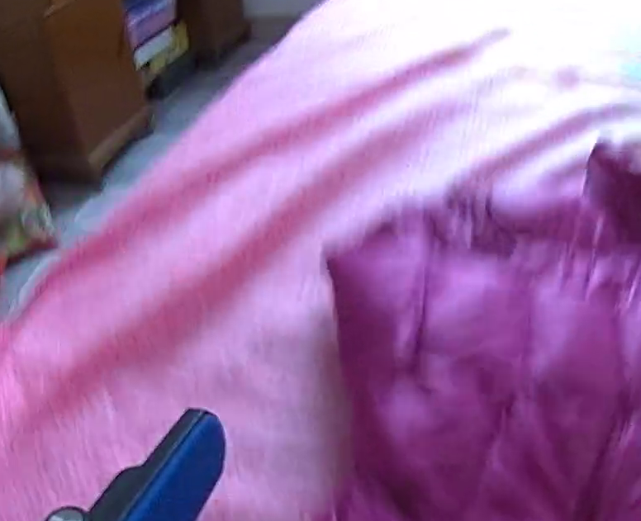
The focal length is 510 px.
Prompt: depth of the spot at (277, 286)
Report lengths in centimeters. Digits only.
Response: 26.2

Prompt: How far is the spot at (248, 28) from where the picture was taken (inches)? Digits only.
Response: 85.0

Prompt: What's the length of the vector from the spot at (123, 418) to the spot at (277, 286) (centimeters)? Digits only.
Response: 10.3

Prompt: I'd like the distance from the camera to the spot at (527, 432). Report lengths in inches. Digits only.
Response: 6.4

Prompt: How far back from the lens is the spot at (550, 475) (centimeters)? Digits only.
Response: 15.1

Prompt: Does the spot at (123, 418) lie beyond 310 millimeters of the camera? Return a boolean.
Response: False

